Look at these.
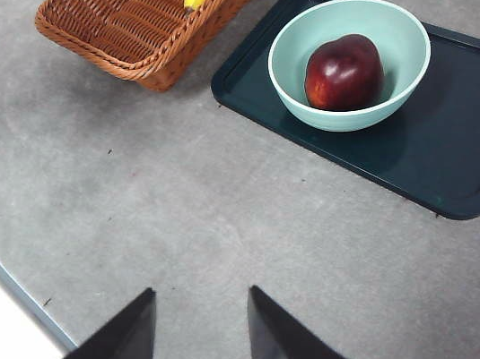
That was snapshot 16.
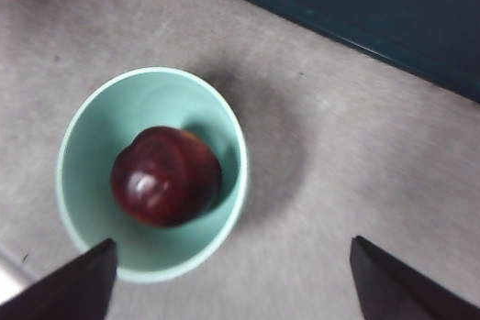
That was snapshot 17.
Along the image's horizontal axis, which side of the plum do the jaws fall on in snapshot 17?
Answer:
right
